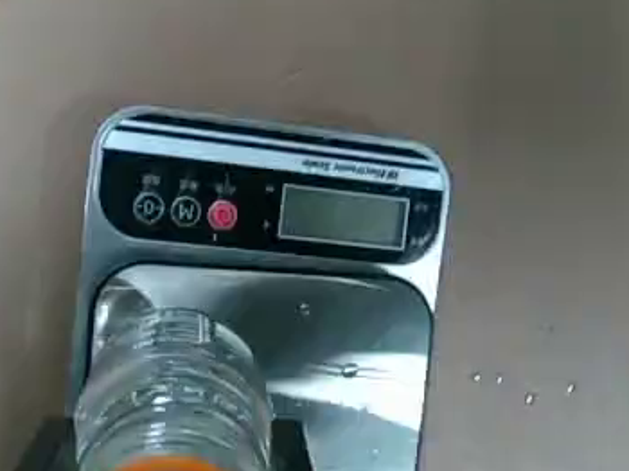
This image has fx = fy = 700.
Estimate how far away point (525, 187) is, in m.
0.317
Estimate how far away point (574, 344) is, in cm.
32.8
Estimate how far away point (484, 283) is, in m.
0.317
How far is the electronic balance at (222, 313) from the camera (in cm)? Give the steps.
Real size ≈ 14.0 cm
Edges: (79, 297), (430, 338)
Size in pixels = √((430 - 79)² + (338 - 297)²) = 353 px
Depth = focal length × real size / size in pixels = 700 × 14.0 / 353 = 27.8 cm
